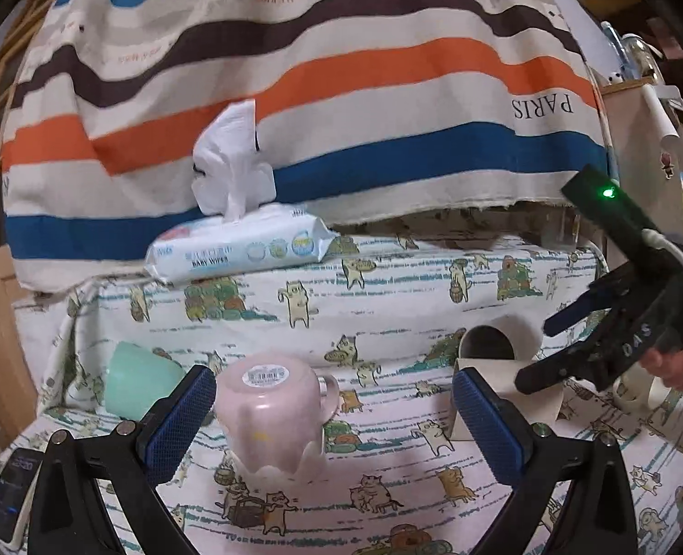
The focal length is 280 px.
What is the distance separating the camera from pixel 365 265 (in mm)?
319

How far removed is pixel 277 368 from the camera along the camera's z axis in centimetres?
20.3

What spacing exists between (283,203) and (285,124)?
11.0cm

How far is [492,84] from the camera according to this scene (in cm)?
27.7

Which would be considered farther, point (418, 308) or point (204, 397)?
point (418, 308)

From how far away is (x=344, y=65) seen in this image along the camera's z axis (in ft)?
0.994

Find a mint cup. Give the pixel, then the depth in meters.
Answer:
(141, 386), 0.227 meters

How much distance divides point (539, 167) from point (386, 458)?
46.7 centimetres

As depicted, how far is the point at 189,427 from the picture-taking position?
0.080m

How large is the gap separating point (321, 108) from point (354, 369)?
0.336m

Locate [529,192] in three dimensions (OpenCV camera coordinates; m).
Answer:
(0.310, -0.142, 0.374)

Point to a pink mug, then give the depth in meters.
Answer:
[272, 418], 0.161 meters

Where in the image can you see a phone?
[11, 498]

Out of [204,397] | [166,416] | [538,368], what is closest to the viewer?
[166,416]

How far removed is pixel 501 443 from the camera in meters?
0.064

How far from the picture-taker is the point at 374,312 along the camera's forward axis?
0.313 metres

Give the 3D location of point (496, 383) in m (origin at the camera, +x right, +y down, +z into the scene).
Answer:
(0.130, 0.087, 0.197)

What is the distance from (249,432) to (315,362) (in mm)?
155

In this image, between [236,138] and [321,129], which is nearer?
[236,138]

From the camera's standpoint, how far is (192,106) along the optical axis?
0.906 feet
